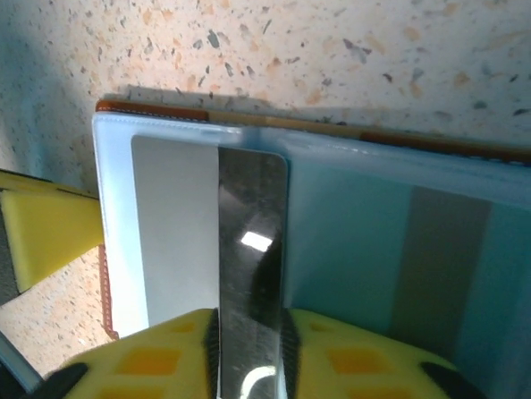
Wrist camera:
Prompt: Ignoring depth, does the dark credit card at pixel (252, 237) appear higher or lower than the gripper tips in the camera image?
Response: Higher.

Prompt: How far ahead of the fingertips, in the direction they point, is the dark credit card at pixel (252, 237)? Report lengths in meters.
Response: 0.010 m.

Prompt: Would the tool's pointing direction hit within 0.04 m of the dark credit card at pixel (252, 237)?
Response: Yes.

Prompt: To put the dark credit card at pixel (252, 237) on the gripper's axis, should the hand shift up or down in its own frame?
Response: Up.

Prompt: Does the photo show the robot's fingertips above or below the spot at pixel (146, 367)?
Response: Above.

